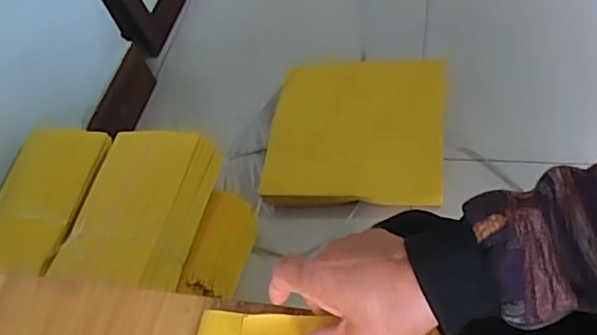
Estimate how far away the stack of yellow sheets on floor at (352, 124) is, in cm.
104.4
